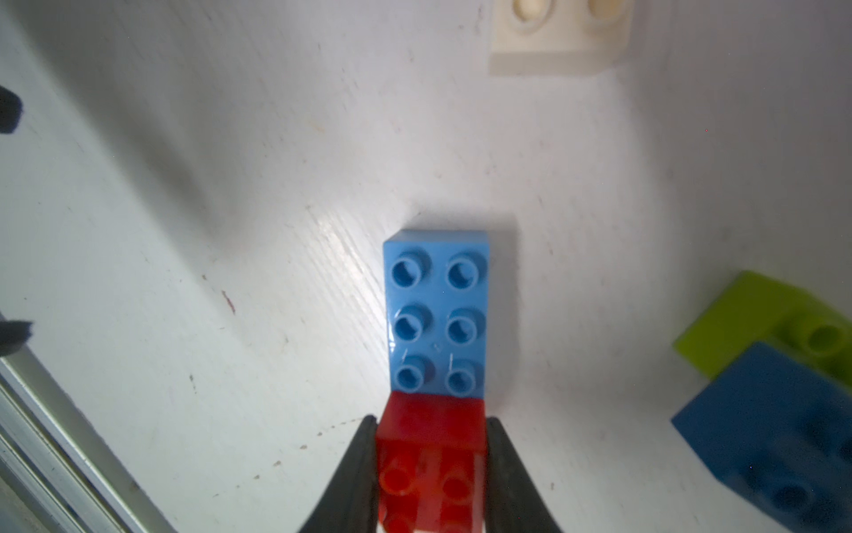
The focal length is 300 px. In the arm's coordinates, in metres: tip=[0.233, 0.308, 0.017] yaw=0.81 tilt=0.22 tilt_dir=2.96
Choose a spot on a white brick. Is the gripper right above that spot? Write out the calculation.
White brick: pixel (558, 41)
Where the gripper would land: (427, 435)
Offset right in the picture ≈ 0.030 m
Offset up in the picture ≈ 0.103 m
Picture right, in the arm's axes = (cos(yaw), sin(yaw)) = (cos(0.81), sin(0.81)) = (0.689, 0.724)
Picture up, in the arm's axes = (-sin(yaw), cos(yaw)) = (-0.724, 0.689)
Move = offset right × picture right + offset up × picture up = 0.030 × (0.689, 0.724) + 0.103 × (-0.724, 0.689) = (-0.054, 0.093) m
New position = tip + move = (0.233, 0.308) + (-0.054, 0.093) = (0.179, 0.401) m
Distance to move = √((-0.054)² + 0.093²) = 0.108 m
Lined up (within 0.02 m)? 0.108 ≥ 0.02, so no
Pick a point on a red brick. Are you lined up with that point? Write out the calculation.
Red brick: pixel (430, 443)
Where the gripper would land: (427, 435)
Offset right in the picture ≈ 0.002 m
Offset up in the picture ≈ 0.012 m, after correcting for the viewing angle (in raw pixels, the point is below the landing spot)
Picture right, in the arm's axes = (cos(yaw), sin(yaw)) = (cos(0.81), sin(0.81)) = (0.689, 0.724)
Picture up, in the arm's axes = (-sin(yaw), cos(yaw)) = (-0.724, 0.689)
Move = offset right × picture right + offset up × picture up = 0.002 × (0.689, 0.724) + 0.012 × (-0.724, 0.689) = (-0.007, 0.010) m
New position = tip + move = (0.233, 0.308) + (-0.007, 0.010) = (0.226, 0.318) m
Distance to move = √((-0.007)² + 0.010²) = 0.012 m
Lined up (within 0.02 m)? 0.012 < 0.02, so yes
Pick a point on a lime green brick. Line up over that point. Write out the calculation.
Lime green brick: pixel (756, 319)
Where the gripper would land: (427, 435)
Offset right in the picture ≈ 0.085 m
Offset up in the picture ≈ 0.041 m
Picture right, in the arm's axes = (cos(yaw), sin(yaw)) = (cos(0.81), sin(0.81)) = (0.689, 0.724)
Picture up, in the arm's axes = (-sin(yaw), cos(yaw)) = (-0.724, 0.689)
Move = offset right × picture right + offset up × picture up = 0.085 × (0.689, 0.724) + 0.041 × (-0.724, 0.689) = (0.029, 0.090) m
New position = tip + move = (0.233, 0.308) + (0.029, 0.090) = (0.262, 0.398) m
Distance to move = √(0.029² + 0.090²) = 0.095 m
Lined up to begin with (within 0.02 m)? 0.095 ≥ 0.02, so no
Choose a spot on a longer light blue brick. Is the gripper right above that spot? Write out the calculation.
Longer light blue brick: pixel (438, 313)
Where the gripper would land: (427, 435)
Offset right in the picture ≈ 0.003 m
Offset up in the picture ≈ 0.040 m
Picture right, in the arm's axes = (cos(yaw), sin(yaw)) = (cos(0.81), sin(0.81)) = (0.689, 0.724)
Picture up, in the arm's axes = (-sin(yaw), cos(yaw)) = (-0.724, 0.689)
Move = offset right × picture right + offset up × picture up = 0.003 × (0.689, 0.724) + 0.040 × (-0.724, 0.689) = (-0.027, 0.030) m
New position = tip + move = (0.233, 0.308) + (-0.027, 0.030) = (0.206, 0.338) m
Distance to move = √((-0.027)² + 0.030²) = 0.040 m
Lined up (within 0.02 m)? 0.040 ≥ 0.02, so no
